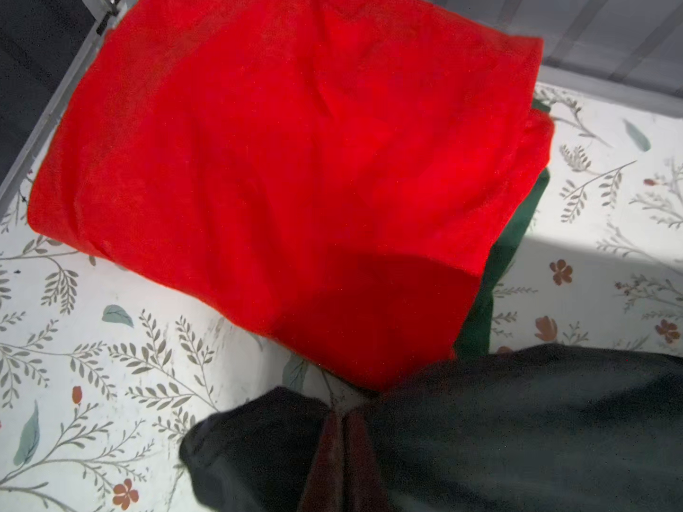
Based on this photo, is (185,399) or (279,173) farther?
(185,399)

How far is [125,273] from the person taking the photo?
220 mm

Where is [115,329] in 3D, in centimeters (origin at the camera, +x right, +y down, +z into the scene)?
(-14.9, 4.5, 21.1)

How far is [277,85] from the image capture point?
0.593 feet

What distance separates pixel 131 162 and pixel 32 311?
5.10 inches

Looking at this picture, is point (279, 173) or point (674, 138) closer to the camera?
point (279, 173)

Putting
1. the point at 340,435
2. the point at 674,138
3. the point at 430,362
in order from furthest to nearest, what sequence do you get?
the point at 674,138
the point at 430,362
the point at 340,435

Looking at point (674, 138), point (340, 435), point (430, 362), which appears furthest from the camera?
point (674, 138)

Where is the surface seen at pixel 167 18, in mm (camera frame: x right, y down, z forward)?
(-112, -142, 202)

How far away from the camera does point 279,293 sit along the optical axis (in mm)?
163

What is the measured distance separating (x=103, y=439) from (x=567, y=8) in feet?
1.417

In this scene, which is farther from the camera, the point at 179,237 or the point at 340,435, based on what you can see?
the point at 179,237

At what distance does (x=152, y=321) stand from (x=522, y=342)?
0.800 feet

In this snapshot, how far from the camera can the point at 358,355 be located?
16.1 centimetres

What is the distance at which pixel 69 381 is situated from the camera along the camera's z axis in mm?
203

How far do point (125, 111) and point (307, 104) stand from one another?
0.106 m

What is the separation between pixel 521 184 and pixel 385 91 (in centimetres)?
9.2

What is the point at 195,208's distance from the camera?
6.66 inches

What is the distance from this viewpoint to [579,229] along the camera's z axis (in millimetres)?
229

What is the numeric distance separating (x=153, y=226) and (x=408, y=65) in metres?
0.166

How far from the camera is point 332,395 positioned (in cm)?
20.2

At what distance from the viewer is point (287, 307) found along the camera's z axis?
6.39 inches

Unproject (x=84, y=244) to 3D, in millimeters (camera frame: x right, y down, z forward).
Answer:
(-144, -6, 179)
